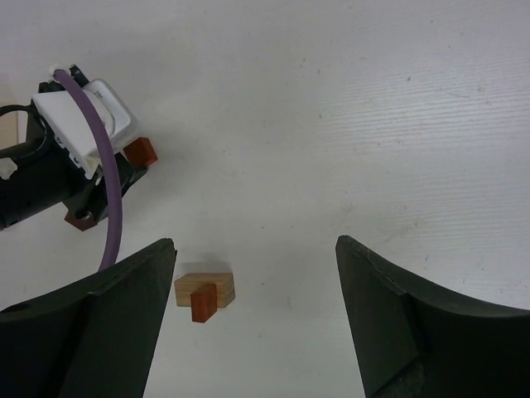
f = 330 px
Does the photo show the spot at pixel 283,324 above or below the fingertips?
Below.
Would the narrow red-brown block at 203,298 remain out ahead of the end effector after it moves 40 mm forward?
Yes.
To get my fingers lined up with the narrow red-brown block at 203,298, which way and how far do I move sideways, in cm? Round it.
Left 6 cm.
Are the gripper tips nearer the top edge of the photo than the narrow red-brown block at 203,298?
Yes.
